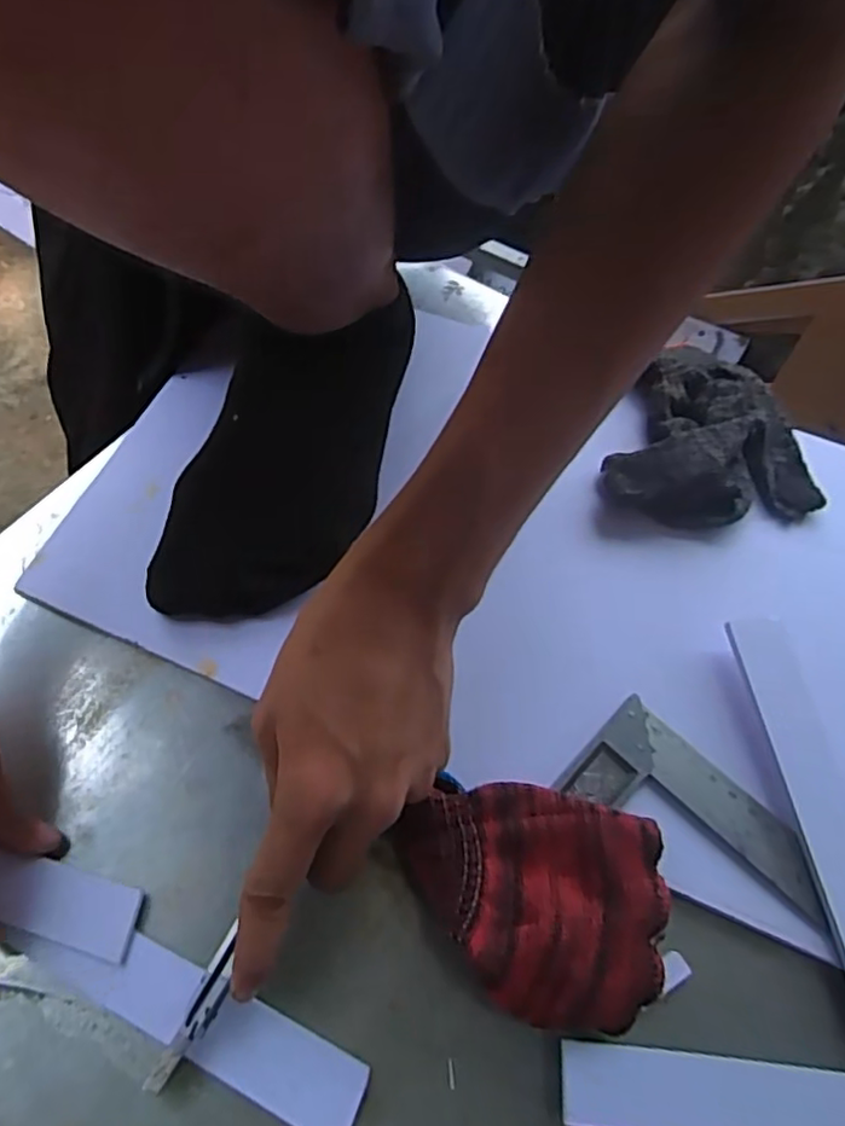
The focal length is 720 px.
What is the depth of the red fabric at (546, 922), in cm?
29.5
